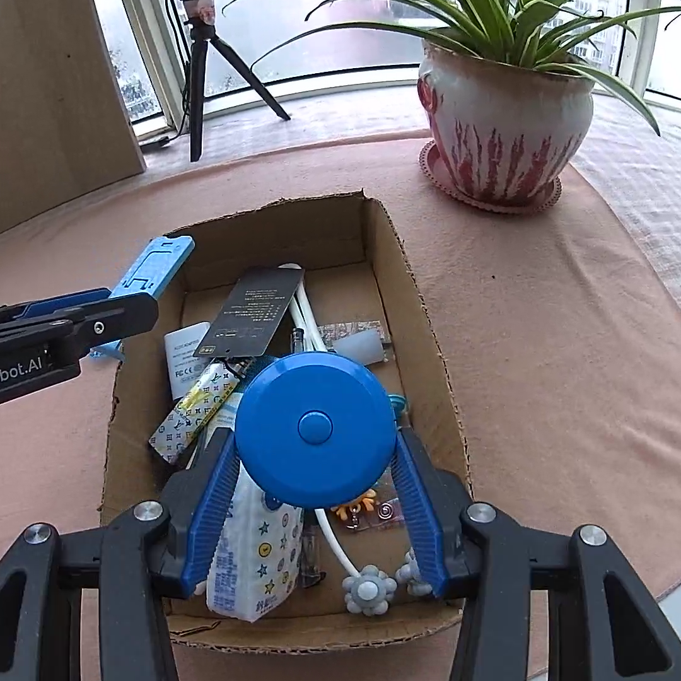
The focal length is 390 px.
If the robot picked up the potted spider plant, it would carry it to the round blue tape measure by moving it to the left in the frame.
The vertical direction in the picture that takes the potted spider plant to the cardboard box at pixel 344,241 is down.
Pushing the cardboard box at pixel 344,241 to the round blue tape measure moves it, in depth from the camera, closer
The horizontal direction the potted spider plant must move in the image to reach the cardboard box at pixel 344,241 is left.
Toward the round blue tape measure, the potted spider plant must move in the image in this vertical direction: down.
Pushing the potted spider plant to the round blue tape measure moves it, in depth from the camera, closer
